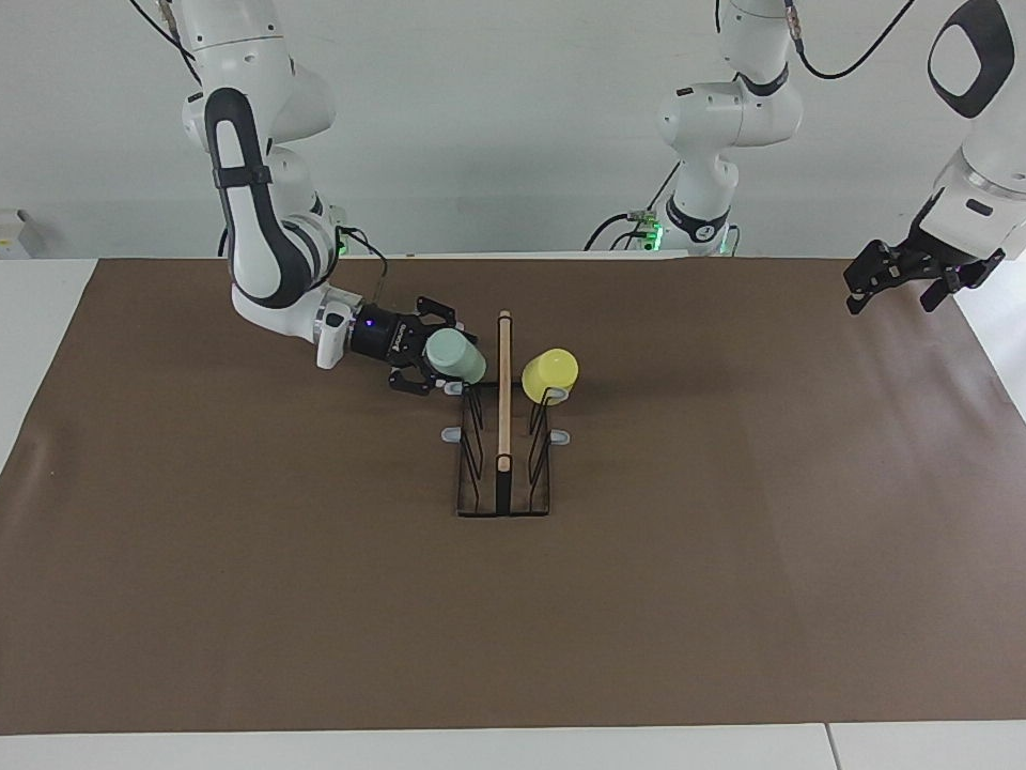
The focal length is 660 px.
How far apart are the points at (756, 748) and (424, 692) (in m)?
0.400
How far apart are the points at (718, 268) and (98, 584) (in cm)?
112.8
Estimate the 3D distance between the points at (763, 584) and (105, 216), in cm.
193.6
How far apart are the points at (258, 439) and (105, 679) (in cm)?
36.4
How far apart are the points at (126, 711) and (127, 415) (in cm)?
44.0
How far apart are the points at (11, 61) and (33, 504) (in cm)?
118.0
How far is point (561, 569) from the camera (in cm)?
90.0
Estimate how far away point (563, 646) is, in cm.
84.2
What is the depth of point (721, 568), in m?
0.905
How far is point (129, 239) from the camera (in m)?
1.944
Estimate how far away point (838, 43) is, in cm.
156.2
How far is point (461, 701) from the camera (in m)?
0.803
